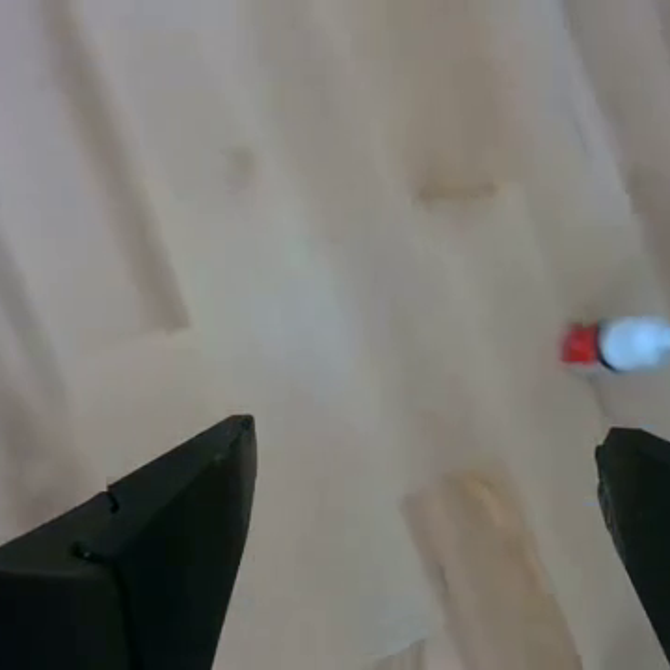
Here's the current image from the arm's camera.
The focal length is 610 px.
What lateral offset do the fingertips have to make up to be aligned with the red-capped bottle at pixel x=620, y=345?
6.9 cm to the right

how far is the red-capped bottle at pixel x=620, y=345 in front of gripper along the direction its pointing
9.0 cm

